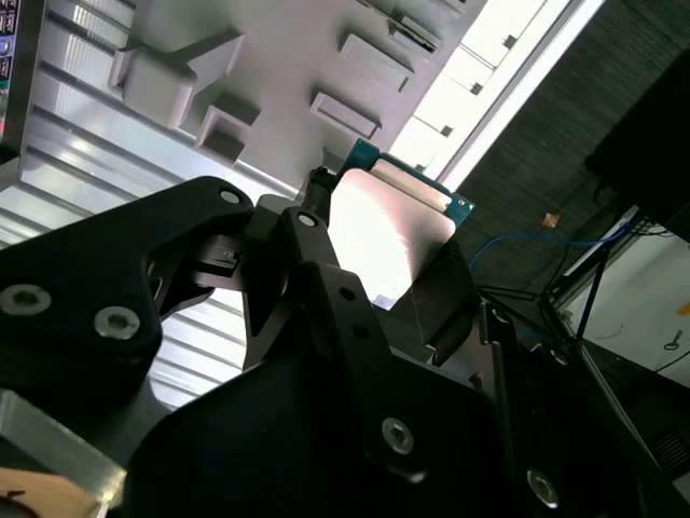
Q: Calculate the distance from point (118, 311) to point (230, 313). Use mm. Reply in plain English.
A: Measured point to point, point (118, 311) and point (230, 313) are 443 millimetres apart.
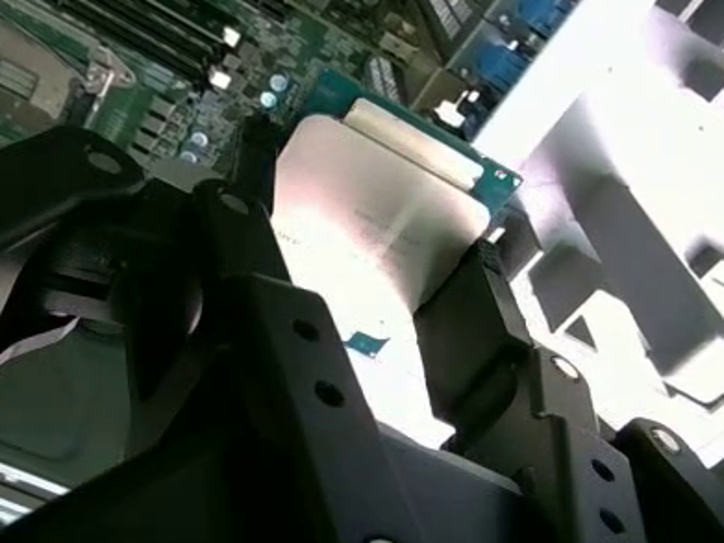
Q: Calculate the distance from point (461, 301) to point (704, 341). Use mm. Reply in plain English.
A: Measured point to point, point (461, 301) and point (704, 341) are 188 millimetres apart.
